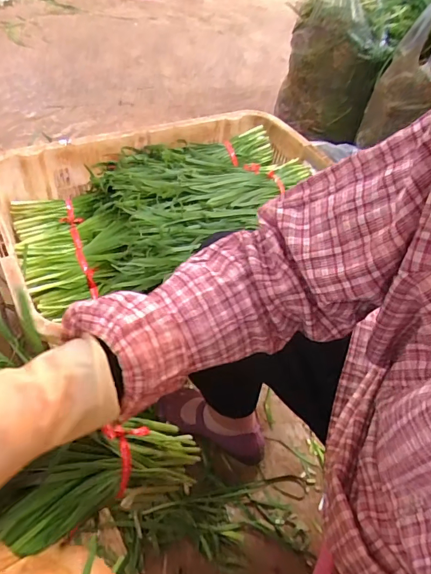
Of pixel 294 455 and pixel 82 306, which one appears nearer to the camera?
pixel 82 306

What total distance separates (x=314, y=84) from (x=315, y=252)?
119.1 centimetres

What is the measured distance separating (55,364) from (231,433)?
0.515 metres

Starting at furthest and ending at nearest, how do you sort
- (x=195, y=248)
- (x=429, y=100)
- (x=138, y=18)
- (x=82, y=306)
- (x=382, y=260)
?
(x=138, y=18) > (x=429, y=100) > (x=195, y=248) > (x=82, y=306) > (x=382, y=260)

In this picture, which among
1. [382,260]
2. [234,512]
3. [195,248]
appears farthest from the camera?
[234,512]

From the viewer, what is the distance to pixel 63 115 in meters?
1.536

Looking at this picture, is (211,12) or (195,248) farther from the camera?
(211,12)

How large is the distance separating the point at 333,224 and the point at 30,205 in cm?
72.3

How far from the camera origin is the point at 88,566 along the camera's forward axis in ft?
0.962

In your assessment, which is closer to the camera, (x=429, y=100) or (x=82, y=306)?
(x=82, y=306)

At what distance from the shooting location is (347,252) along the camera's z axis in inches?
11.95

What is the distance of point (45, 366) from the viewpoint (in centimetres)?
29.6

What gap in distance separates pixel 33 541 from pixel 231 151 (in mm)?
845

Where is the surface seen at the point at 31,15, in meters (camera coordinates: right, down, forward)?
(-0.937, -1.385, 2.056)

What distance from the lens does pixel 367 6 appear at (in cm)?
120.7

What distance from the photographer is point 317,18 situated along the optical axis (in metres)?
1.190

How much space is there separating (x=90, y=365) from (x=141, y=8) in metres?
2.585

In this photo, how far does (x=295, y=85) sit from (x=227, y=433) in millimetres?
1107

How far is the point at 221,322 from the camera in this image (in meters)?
0.339

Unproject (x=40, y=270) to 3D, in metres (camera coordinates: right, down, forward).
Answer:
(-0.317, -0.030, 0.747)

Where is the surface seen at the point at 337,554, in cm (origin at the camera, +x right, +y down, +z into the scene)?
(10.8, 23.6, 38.6)

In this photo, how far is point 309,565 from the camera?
2.380 feet

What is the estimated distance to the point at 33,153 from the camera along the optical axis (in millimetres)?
799
